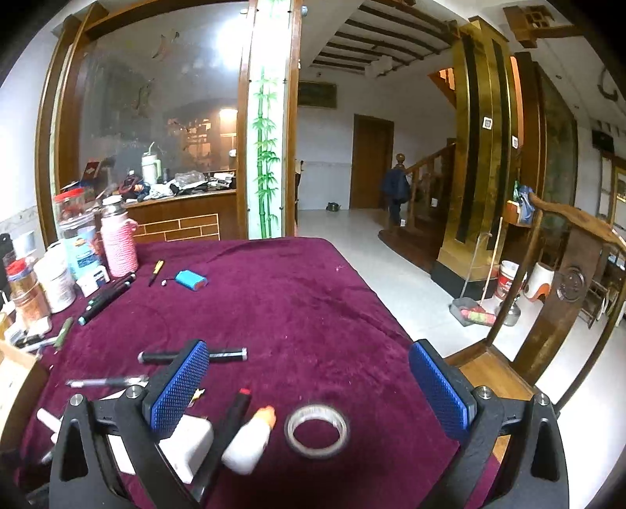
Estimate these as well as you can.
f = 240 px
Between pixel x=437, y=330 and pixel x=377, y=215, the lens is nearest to pixel x=437, y=330.
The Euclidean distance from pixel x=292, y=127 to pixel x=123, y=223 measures 94.1 centimeters.
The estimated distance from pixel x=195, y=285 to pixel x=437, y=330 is 154.1 centimeters.
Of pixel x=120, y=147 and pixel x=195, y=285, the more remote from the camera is pixel x=120, y=147.
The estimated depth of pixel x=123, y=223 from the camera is 40.0 centimeters.
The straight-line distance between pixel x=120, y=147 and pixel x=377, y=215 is 422.5 centimeters.
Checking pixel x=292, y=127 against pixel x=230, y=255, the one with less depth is pixel x=230, y=255.
